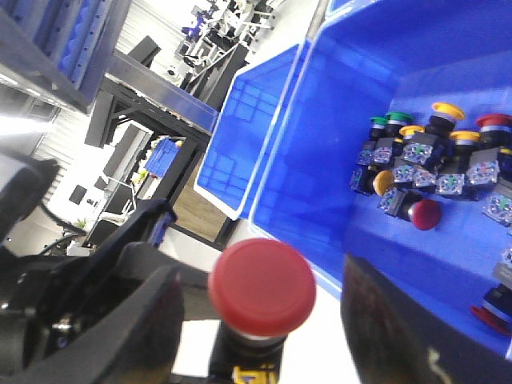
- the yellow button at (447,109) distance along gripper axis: 351 mm
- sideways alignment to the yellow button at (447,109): Right: 220 mm
